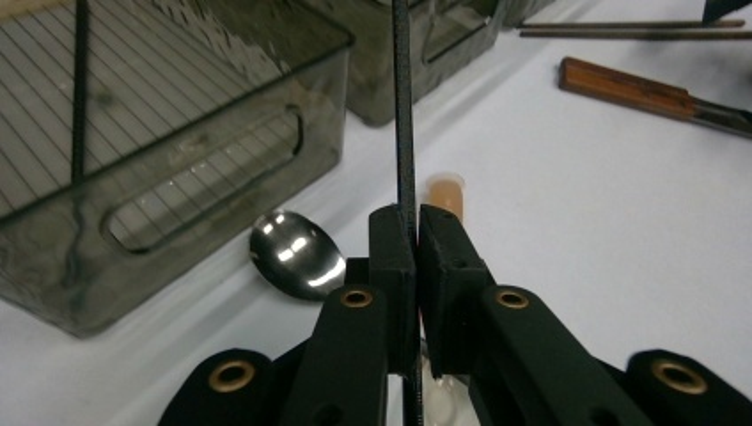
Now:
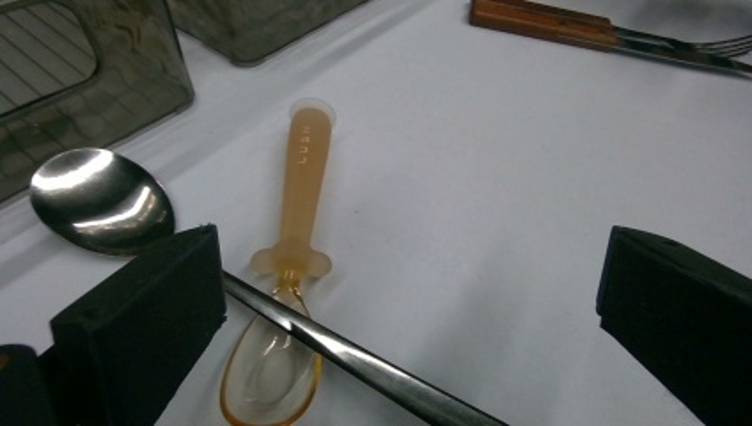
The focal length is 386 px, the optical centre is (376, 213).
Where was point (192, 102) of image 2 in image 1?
[339, 161]
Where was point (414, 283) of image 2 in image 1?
hidden
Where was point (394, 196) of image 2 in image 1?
[512, 259]
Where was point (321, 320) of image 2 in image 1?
hidden
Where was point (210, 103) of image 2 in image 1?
[353, 162]
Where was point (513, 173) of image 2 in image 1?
[607, 242]
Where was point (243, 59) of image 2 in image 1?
[375, 121]
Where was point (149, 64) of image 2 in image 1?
[324, 139]
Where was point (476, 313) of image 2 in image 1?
hidden
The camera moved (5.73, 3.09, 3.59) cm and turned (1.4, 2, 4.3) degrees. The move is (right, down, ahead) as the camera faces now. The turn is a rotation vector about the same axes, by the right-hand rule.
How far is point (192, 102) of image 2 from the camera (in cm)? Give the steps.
In image 1: (339, 161)
Lens distortion: small
Without the rotation = (339, 161) rotated by (-1.4, -2, -4.3) degrees = (322, 174)
Parallax in x = 322 - 192 = 130 px
Pixels from centre = 322 - 376 = -54 px
Depth = (focal length * move right - pixels from centre * move ahead) / parallax = (386 * 5.73 - (-54) * 3.59) / 130 = (2211.78 - (-193.86)) / 130 = 2405.64 / 130 = 18.5 cm
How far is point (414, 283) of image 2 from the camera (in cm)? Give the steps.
In image 1: hidden, so can't triangulate
Depth by eye ≈ 14.3 cm
